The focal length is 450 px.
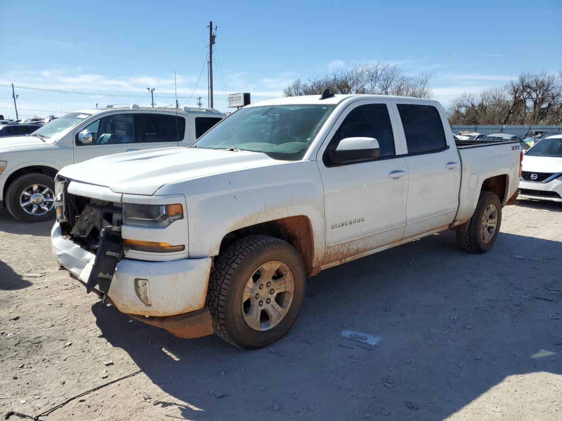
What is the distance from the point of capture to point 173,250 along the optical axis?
2889 millimetres

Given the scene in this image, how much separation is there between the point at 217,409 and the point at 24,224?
6151 millimetres

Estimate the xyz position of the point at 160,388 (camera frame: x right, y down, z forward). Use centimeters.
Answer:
(-80, 118, 298)

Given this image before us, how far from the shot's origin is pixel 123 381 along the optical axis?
305cm

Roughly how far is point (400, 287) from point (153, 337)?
2.59 metres

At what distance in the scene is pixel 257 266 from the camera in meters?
3.24

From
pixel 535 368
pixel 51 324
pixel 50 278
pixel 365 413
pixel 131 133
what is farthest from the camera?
pixel 131 133

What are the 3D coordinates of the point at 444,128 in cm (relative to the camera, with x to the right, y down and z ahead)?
(186, -94, 514)

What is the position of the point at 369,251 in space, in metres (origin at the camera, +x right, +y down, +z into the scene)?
(0.85, 0.39, 4.30)

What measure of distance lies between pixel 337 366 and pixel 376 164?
185cm

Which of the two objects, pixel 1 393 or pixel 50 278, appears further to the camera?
pixel 50 278

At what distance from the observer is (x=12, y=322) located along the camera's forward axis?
12.6 feet

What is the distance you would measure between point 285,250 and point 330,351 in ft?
2.81

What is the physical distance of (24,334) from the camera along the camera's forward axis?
3648mm

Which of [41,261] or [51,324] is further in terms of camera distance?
[41,261]

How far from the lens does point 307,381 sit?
3051 millimetres

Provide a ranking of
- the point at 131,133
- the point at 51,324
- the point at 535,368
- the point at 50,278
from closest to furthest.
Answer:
the point at 535,368 → the point at 51,324 → the point at 50,278 → the point at 131,133

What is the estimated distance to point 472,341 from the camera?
361 cm

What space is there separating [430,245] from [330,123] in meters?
3.27

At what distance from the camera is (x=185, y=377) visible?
10.2 feet

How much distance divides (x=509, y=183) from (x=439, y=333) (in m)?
3.29

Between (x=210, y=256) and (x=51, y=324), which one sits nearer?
(x=210, y=256)

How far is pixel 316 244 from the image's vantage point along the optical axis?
370 centimetres
